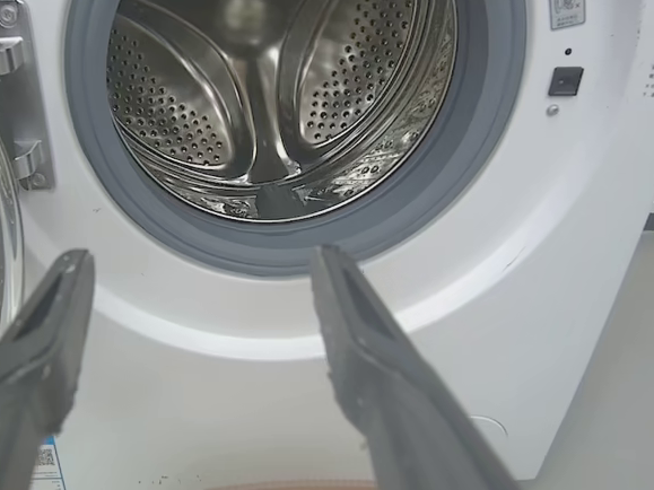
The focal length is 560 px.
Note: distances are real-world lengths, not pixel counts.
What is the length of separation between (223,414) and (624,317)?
30.75 inches

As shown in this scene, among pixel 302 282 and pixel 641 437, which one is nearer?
pixel 302 282

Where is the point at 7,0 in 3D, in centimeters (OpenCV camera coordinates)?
(-21.9, -17.0, 34.2)

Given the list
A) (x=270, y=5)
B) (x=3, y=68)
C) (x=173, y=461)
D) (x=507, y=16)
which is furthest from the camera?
(x=270, y=5)

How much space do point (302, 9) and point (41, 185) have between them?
0.479 meters

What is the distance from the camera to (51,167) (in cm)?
40.3

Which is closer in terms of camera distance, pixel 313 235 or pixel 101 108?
pixel 101 108

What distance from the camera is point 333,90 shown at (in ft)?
2.628

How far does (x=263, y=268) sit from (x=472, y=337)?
8.20 inches

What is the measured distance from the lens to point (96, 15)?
0.362 metres

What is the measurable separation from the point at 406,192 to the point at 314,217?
8.4cm

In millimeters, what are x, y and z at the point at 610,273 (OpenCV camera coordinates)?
(246, 25, 546)

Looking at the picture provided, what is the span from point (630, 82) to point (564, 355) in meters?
0.266

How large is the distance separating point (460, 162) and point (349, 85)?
1.176 feet

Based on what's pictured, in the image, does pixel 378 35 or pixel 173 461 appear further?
pixel 378 35

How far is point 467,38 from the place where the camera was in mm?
450

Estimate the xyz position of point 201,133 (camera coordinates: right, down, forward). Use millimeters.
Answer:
(-185, -165, 798)

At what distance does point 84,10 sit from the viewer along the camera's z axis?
0.358 meters

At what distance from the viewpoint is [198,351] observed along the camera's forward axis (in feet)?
1.641

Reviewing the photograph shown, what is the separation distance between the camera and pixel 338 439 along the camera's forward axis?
59.6 cm

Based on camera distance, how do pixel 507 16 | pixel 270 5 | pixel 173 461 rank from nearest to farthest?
pixel 507 16
pixel 173 461
pixel 270 5

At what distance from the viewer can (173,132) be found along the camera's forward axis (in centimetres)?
78.5

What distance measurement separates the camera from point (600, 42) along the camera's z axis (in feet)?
1.474
